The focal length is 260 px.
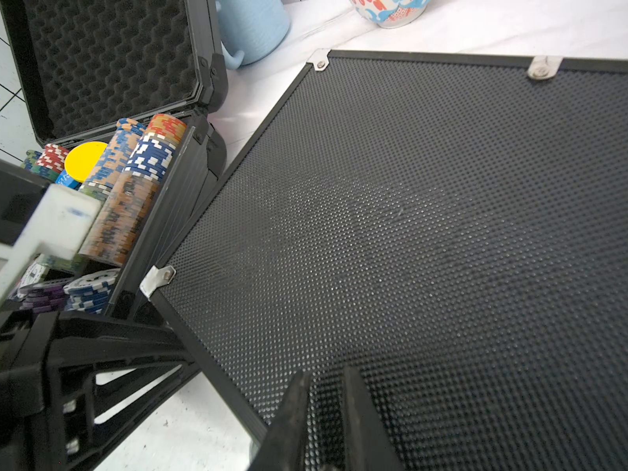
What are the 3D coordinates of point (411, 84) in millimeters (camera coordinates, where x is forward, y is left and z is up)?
(149, -57, 81)

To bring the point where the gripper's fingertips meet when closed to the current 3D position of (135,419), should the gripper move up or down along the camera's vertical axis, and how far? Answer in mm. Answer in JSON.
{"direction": "down", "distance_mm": 48}

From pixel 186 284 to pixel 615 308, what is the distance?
189mm

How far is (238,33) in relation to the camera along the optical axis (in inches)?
13.41

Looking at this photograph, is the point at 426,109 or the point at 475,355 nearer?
the point at 475,355

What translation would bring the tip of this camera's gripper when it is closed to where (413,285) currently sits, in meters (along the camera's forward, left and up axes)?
(0.012, -0.036, 0.031)

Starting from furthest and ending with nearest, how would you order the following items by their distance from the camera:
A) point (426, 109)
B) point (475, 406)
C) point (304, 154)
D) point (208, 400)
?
1. point (208, 400)
2. point (304, 154)
3. point (426, 109)
4. point (475, 406)

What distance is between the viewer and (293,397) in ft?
0.25

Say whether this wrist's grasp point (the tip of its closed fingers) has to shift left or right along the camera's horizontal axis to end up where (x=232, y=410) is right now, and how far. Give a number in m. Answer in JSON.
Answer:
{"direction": "left", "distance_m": 0.040}

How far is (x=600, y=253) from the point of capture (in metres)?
0.09

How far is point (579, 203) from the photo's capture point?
0.314 ft

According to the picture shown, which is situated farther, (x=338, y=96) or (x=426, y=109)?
(x=338, y=96)

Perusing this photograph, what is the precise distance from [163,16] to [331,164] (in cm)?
27.4

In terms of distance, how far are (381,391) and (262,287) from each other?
71 mm

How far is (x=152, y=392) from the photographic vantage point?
165 millimetres

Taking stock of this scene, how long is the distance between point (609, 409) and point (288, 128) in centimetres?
18.9

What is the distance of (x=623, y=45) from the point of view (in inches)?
6.95

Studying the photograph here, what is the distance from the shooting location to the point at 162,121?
245 mm

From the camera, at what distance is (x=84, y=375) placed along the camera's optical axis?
13.5 cm

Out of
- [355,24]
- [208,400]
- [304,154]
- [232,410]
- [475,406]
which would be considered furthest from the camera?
[355,24]

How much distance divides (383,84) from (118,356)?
205mm

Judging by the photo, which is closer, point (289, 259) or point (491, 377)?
point (491, 377)

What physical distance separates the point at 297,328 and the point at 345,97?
0.13m

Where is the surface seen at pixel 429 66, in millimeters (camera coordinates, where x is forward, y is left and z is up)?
(150, -68, 92)

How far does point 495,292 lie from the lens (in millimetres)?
95

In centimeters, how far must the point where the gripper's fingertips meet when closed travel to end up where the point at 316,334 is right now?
2.3

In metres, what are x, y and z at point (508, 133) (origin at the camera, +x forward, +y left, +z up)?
(0.114, -0.087, 0.043)
